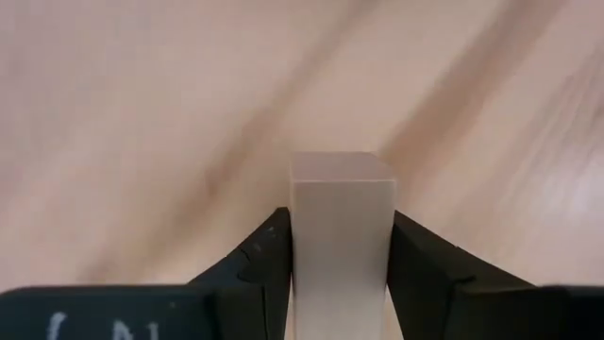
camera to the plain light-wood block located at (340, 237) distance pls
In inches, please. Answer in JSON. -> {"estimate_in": 3.4}
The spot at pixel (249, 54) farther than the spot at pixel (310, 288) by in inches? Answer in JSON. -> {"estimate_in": 1.2}
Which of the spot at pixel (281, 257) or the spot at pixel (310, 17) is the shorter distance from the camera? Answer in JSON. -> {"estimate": "spot at pixel (281, 257)"}
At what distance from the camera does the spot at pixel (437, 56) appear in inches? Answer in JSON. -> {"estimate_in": 5.2}
